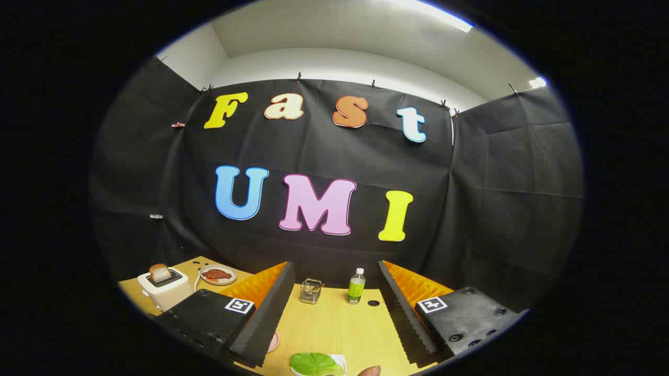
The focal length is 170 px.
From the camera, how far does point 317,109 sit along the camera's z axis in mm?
829

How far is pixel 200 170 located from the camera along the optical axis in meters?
0.780

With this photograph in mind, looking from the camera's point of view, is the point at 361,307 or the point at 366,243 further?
the point at 366,243

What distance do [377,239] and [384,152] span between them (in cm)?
51.4

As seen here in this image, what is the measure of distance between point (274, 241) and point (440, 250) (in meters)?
0.910

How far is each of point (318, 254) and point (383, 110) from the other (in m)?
0.967

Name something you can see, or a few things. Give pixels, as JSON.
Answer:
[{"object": "toaster", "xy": [164, 292]}]

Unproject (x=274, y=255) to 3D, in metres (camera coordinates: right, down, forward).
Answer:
(-0.337, 0.356, 0.788)

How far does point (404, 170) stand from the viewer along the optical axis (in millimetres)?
848

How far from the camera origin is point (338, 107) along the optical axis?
0.846m

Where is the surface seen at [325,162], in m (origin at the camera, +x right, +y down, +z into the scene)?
(-0.067, -0.183, 0.819)

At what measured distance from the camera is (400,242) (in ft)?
2.724

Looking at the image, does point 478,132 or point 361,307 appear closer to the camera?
point 361,307

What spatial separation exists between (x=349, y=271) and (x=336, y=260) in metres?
0.102

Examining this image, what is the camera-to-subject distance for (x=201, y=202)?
2.546 ft

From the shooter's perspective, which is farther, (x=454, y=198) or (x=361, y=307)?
(x=454, y=198)

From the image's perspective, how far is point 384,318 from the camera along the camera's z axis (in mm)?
475

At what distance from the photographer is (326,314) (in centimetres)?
49.8
